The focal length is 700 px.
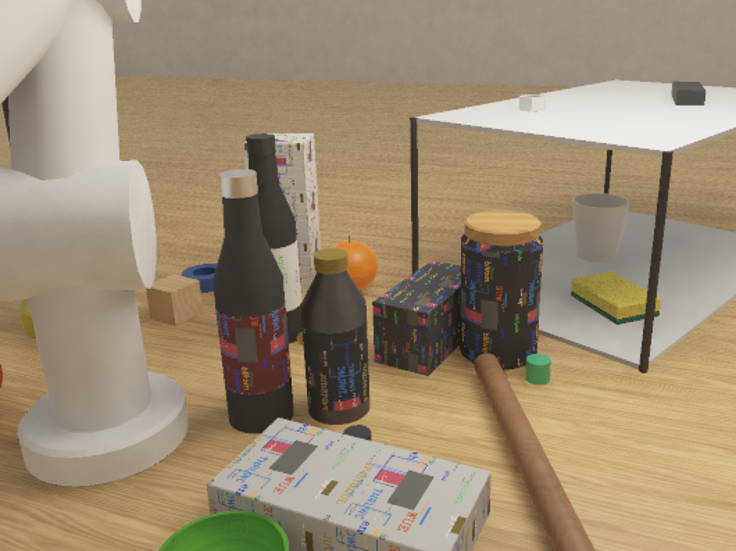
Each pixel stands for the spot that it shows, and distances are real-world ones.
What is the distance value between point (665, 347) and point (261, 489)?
1.530ft

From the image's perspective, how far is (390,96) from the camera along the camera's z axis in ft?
9.066

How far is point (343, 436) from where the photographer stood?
1.847ft

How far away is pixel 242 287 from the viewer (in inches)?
23.14

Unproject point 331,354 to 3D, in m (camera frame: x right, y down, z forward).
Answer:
(-0.032, 0.069, 0.619)

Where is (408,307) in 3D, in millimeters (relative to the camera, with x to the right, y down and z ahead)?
(41, 32, 708)

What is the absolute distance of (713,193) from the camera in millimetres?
1318

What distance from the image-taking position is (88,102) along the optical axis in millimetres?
548

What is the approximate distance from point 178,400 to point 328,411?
132 mm

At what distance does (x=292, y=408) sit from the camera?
0.659 meters

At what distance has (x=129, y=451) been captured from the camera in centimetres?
57.8

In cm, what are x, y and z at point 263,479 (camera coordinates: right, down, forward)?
(-7.6, 14.8, 51.8)

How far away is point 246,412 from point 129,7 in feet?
1.174

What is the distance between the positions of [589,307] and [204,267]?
0.517 m

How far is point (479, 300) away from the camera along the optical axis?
27.58 inches

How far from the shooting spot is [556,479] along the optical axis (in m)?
0.525

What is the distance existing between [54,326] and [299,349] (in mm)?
288
